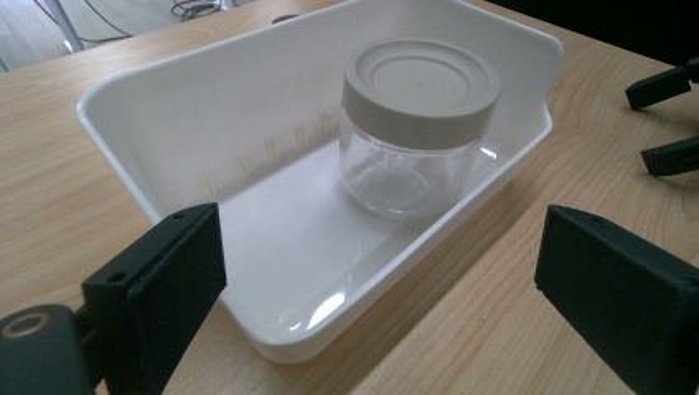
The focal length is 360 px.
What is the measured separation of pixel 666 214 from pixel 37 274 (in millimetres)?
398

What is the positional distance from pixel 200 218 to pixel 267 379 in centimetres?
11.7

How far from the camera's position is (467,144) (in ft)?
0.561

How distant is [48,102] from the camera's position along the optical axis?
0.306 meters

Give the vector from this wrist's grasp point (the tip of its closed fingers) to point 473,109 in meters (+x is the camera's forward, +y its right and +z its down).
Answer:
(0.047, 0.046, -0.047)

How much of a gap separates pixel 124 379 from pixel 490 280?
7.42 inches

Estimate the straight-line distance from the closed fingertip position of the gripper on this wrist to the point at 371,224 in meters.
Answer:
0.115

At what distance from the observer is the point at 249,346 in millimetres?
178

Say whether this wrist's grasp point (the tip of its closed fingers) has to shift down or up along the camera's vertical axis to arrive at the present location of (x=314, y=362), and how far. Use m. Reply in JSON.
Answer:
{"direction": "down", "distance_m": 0.073}

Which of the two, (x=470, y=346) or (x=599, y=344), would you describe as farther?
(x=470, y=346)

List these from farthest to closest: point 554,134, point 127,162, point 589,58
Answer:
point 589,58
point 554,134
point 127,162

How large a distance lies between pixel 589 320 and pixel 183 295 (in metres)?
0.089

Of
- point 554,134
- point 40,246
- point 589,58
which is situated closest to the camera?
point 40,246

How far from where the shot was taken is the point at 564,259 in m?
0.085

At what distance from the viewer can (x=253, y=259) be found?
20.9 cm

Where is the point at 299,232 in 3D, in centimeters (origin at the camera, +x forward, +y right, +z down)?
(22.2, -3.1, 2.2)

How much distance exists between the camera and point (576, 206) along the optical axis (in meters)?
0.247

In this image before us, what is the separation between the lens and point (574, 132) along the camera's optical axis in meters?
0.302

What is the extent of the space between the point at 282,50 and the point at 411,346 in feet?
0.604

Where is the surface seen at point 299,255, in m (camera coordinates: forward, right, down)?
(0.211, -0.030, 0.034)

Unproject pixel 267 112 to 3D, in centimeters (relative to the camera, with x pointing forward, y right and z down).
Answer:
(23.5, -5.4, -5.6)

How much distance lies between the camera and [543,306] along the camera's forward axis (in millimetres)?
196

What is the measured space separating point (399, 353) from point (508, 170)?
0.115 meters

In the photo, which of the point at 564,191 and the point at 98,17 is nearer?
the point at 564,191

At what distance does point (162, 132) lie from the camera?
0.193 metres

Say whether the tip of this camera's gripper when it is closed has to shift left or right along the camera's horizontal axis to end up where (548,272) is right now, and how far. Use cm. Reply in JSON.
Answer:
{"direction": "right", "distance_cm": 4.2}

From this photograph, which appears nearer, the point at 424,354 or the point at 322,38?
the point at 424,354
